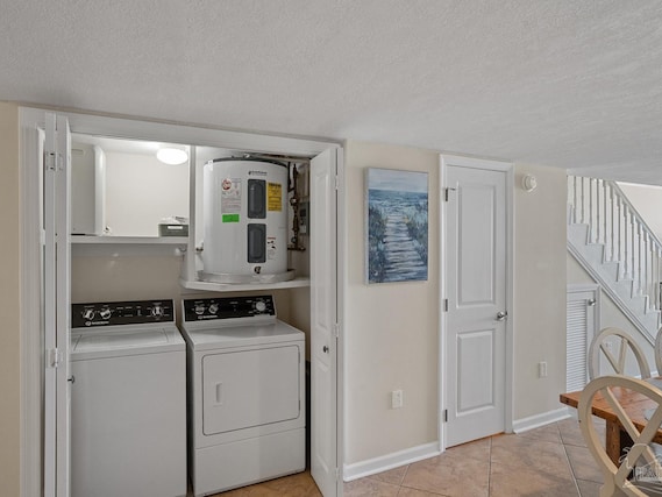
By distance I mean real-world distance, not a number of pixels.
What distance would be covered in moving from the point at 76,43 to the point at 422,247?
6.95 feet

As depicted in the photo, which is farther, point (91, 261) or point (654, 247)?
point (654, 247)

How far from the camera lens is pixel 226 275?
2.69 m

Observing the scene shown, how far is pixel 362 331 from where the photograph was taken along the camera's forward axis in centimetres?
256

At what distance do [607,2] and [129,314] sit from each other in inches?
111

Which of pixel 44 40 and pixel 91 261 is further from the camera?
pixel 91 261

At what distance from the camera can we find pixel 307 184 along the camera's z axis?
2.98 meters

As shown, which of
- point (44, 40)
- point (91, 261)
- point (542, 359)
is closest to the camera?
point (44, 40)

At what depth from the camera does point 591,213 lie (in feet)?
13.6

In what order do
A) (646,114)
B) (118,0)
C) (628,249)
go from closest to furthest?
(118,0), (646,114), (628,249)

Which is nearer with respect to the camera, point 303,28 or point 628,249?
point 303,28

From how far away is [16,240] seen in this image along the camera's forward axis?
1828 millimetres

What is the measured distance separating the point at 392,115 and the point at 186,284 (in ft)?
5.49

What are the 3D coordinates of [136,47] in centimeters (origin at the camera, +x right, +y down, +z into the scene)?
(-64, -66, 133)

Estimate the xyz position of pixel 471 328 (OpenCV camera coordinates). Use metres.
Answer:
(1.04, 0.59, 2.97)

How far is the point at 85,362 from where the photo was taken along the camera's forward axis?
2.12 meters

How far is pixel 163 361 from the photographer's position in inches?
89.6

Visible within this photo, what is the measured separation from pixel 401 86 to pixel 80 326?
2352mm

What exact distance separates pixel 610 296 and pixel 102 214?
459 cm

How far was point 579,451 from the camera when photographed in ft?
9.33

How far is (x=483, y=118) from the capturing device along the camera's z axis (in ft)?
6.84

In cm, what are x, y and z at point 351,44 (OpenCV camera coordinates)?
(7, -66, 131)

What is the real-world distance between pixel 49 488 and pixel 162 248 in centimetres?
151
